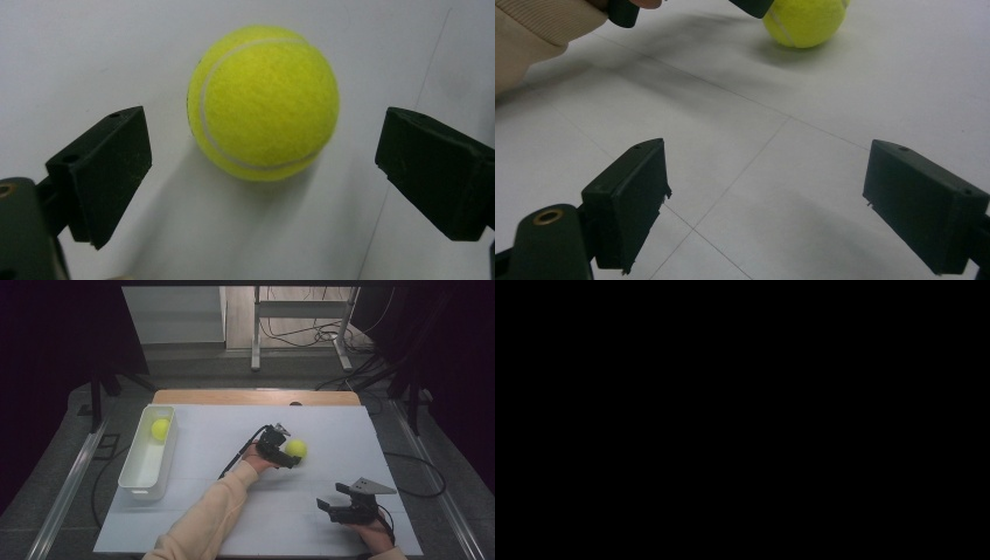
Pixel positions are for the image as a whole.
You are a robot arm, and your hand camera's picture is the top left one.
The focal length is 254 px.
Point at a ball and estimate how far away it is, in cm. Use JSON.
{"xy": [264, 103], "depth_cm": 8.3}
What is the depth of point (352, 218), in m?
0.133
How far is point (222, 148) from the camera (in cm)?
9.4
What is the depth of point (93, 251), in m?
0.108
